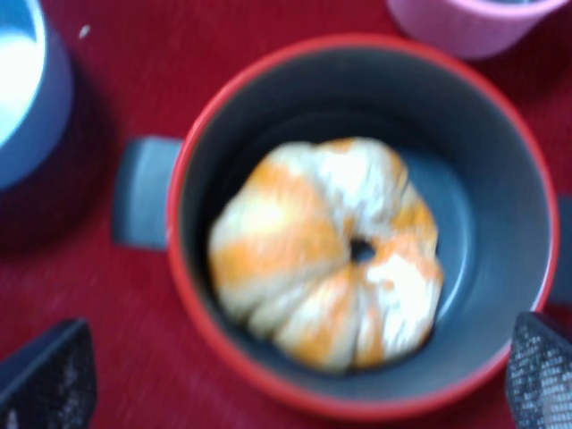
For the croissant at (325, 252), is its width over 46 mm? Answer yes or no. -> yes
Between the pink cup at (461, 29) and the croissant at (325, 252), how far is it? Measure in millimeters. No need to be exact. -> approx. 118 mm
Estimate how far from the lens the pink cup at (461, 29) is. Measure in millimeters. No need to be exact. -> approx. 244 mm
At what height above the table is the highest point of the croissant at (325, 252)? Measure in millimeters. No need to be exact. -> approx. 51 mm
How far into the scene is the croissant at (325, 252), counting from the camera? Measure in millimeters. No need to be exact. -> approx. 220 mm
